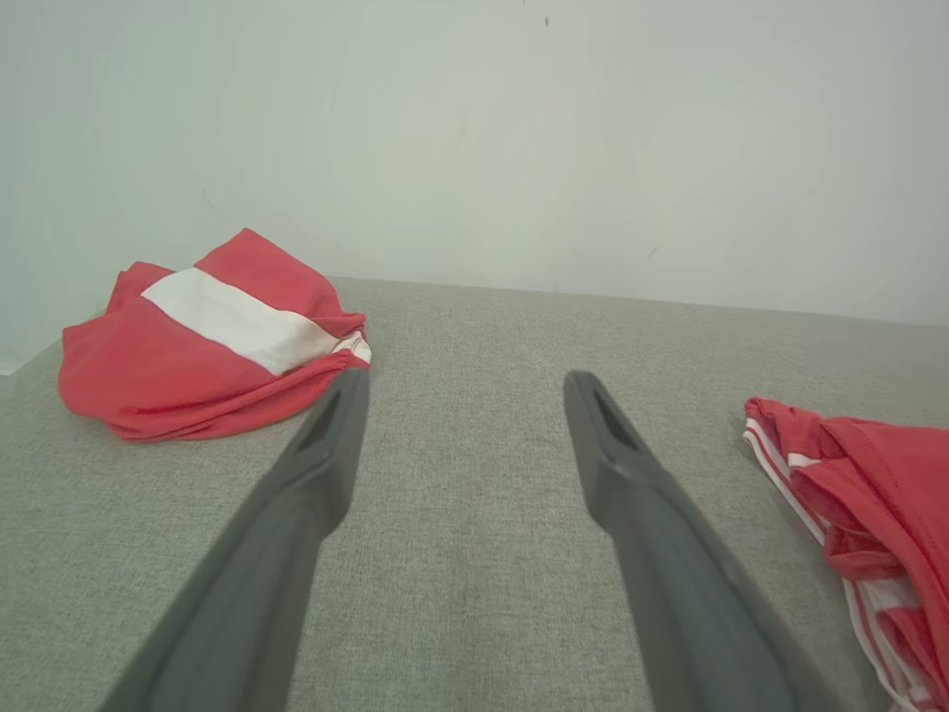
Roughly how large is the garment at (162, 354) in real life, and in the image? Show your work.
Real span ≈ 17.4 cm
Edge pixels: (60, 386), (339, 301)
Span in pixels = √((339 - 60)² + (386 - 301)²) = 292 px
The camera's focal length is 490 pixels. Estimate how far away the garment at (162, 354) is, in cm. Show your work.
Distance = focal length · real span / span in pixels = 490 · 17.4 / 292 = 29.2 cm
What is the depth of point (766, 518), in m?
0.24
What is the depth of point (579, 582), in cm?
21.3
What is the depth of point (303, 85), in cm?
56.6
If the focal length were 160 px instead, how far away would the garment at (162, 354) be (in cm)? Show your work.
Distance = focal length · real span / span in pixels = 160 · 17.4 / 292 = 9.5 cm
